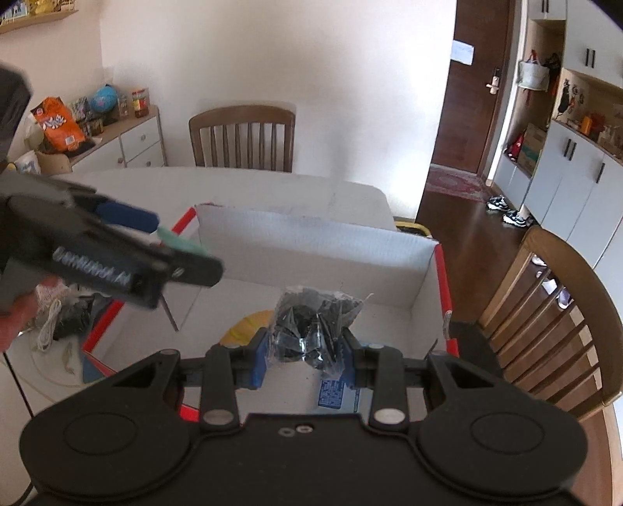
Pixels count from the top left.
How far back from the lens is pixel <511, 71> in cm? 170.3 cm
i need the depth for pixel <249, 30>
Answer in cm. 86.9 cm
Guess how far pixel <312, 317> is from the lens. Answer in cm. 14.3 cm
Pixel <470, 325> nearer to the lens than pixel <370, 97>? yes
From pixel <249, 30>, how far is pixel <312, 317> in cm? 124.2 cm
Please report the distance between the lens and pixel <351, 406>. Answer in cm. 23.9 cm
